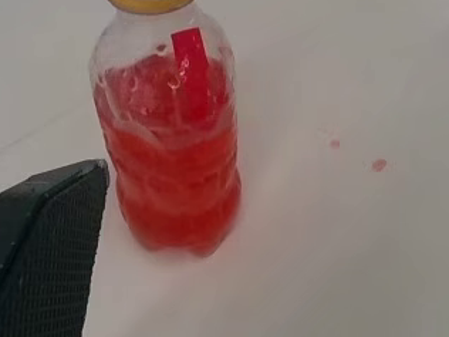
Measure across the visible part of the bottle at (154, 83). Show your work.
Physical size ~ 5.4 cm
Edge pixels: (93, 87), (234, 79)
Apparent size = sqrt((234 - 93)**2 + (87 - 79)**2) = 141 px
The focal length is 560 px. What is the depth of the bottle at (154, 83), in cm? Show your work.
Depth = focal length * physical size / apparent size = 560 * 5.4 / 141 = 21.4 cm
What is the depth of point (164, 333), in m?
0.246
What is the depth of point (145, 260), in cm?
26.9
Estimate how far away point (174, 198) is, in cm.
24.3
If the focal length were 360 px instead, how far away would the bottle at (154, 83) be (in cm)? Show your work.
Depth = focal length * physical size / apparent size = 360 * 5.4 / 141 = 13.8 cm
